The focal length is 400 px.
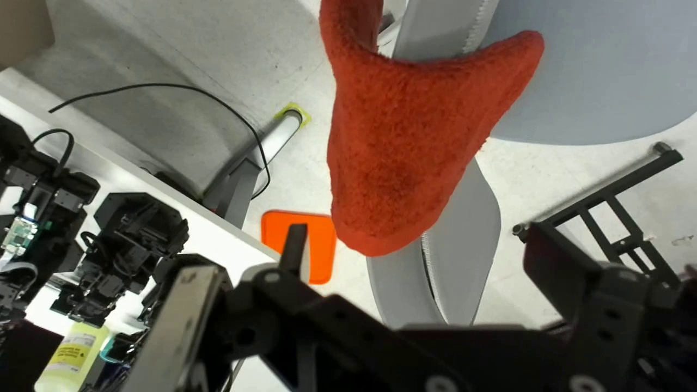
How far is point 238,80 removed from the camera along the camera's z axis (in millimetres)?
1251

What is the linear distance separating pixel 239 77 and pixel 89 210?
2.222ft

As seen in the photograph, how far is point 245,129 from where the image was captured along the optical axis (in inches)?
53.30

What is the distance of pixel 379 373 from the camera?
7.1cm

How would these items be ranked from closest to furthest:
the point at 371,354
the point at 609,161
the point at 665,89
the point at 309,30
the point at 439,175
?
1. the point at 371,354
2. the point at 439,175
3. the point at 665,89
4. the point at 309,30
5. the point at 609,161

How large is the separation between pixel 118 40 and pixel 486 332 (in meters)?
1.389

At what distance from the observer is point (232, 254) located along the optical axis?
2.500 feet

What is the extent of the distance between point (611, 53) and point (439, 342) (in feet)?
2.281

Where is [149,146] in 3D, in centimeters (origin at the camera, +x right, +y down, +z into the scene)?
(-69.5, -17.3, 140.2)

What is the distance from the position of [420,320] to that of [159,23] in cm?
120.8

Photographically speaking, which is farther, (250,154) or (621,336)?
(250,154)

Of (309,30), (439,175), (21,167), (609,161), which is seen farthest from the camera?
(609,161)

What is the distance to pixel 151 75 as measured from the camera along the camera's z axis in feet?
4.089

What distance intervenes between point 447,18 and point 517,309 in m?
2.055

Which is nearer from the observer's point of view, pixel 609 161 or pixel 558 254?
pixel 558 254

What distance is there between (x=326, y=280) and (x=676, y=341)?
1712mm

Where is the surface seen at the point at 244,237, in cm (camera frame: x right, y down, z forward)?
(-19.5, 7.9, 75.4)

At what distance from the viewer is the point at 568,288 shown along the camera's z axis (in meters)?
0.131

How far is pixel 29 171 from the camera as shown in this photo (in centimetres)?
56.2

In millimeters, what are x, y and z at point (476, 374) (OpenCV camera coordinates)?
(26, 36, 80)

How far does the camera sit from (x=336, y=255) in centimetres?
173.4

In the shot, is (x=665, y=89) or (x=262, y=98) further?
(x=262, y=98)

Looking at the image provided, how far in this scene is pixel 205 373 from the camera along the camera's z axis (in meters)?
0.093
